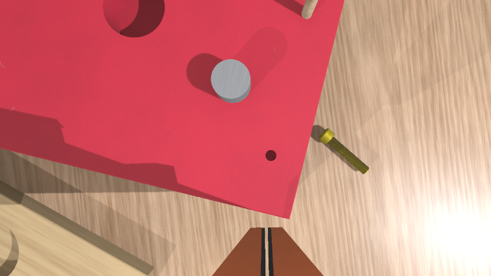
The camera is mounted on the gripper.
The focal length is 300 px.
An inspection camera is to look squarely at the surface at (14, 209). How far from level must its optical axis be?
90°.

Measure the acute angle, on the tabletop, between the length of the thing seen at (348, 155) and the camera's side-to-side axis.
41°.

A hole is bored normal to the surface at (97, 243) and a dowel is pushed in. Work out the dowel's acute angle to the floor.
2°.

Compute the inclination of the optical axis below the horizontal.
87°.

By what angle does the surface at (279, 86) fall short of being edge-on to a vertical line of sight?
90°.

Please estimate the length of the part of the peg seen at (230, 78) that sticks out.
1 cm.

